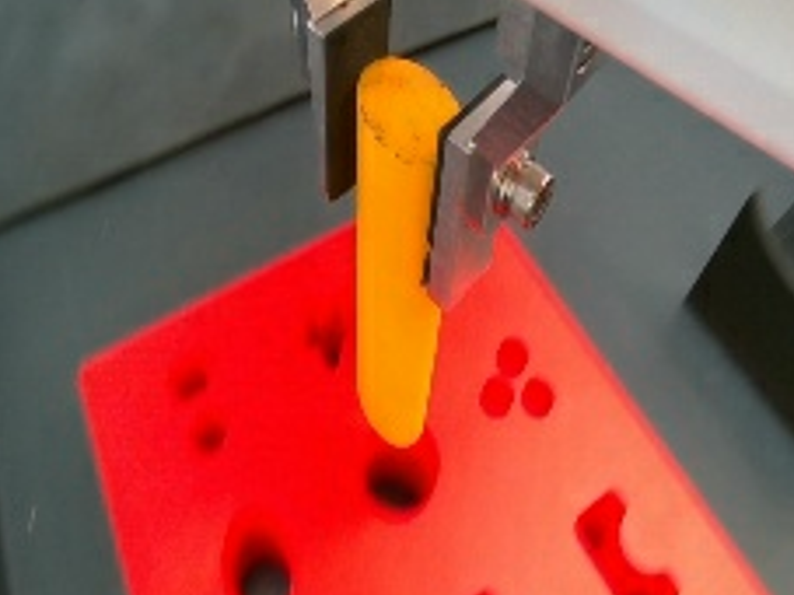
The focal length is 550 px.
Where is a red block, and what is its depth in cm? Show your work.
Pixel: (533, 582)
Endpoints: (126, 588), (670, 458)
Apparent size = √((670 − 126)² + (588 − 458)²) = 559 px
Real size ≈ 24.3 cm
Distance = focal length × real size ÷ apparent size = 550 × 24.3 ÷ 559 = 23.9 cm
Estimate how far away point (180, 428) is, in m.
0.252
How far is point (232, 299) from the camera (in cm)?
28.5
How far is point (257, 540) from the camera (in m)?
0.251
